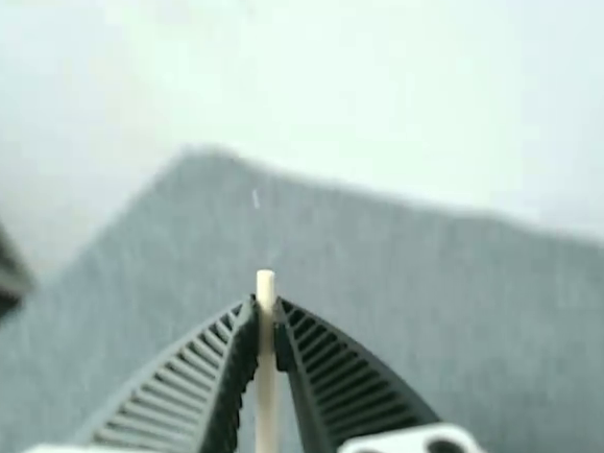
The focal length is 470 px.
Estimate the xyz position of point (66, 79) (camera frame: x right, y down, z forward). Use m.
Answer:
(-0.299, -0.186, 0.601)

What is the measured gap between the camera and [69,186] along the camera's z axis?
0.777 m

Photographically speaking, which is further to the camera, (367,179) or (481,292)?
(367,179)

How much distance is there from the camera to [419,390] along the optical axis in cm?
34.0

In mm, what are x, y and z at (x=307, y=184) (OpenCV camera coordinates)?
(6, -46, 513)

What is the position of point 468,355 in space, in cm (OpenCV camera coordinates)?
(12.6, 9.7, 35.6)

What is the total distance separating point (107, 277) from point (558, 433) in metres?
0.386

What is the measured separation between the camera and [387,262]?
0.428 meters

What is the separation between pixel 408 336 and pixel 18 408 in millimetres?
304

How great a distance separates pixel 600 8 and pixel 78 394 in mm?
467

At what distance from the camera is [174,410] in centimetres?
8.5

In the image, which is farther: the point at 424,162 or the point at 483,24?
the point at 424,162

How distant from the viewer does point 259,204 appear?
1.631 feet

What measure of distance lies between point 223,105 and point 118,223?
0.556 feet

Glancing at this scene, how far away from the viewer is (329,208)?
1.590ft

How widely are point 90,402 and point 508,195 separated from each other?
1.312 feet

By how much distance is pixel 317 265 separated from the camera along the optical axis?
433 mm

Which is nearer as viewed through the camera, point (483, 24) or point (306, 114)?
point (483, 24)

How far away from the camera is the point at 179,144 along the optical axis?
0.594 m

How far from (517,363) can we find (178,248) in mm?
313

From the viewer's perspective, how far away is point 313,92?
461 millimetres
